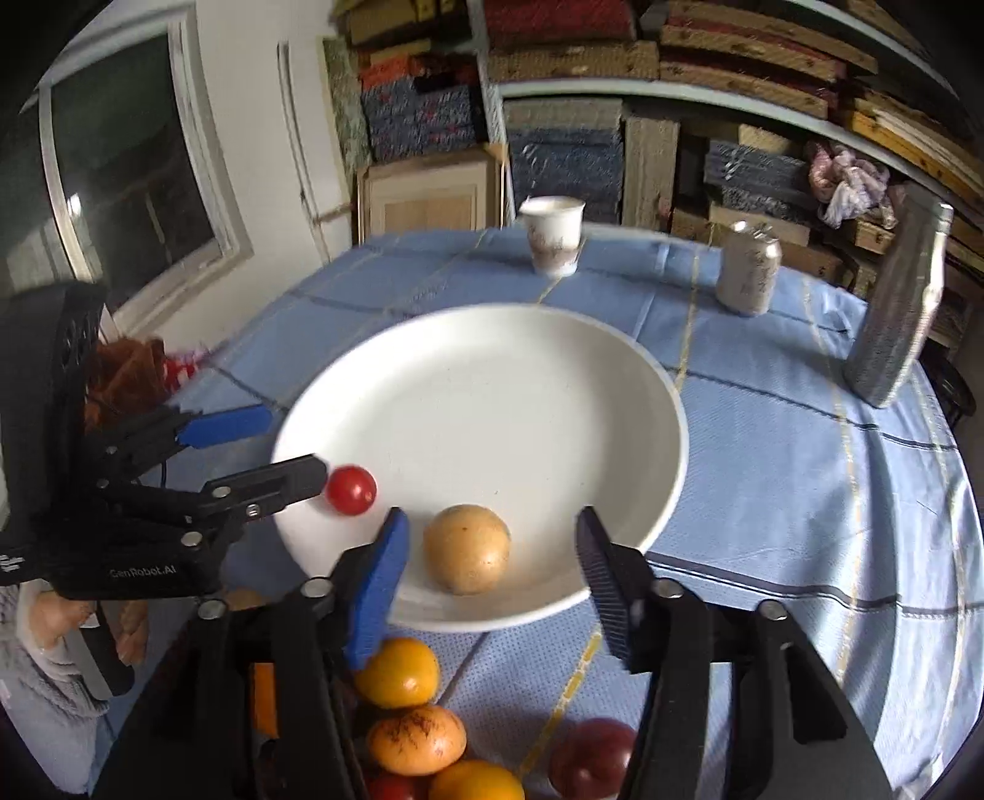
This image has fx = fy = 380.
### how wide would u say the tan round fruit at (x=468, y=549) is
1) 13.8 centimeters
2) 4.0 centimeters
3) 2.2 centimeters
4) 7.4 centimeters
2) 4.0 centimeters

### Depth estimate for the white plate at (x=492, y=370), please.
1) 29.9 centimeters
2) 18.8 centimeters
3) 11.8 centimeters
1) 29.9 centimeters

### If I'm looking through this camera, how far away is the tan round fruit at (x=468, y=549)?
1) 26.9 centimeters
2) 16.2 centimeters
2) 16.2 centimeters

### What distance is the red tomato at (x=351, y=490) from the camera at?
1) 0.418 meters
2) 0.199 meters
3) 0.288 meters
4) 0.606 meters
2) 0.199 meters

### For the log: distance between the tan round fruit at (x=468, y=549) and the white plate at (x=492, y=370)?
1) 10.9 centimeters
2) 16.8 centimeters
2) 16.8 centimeters

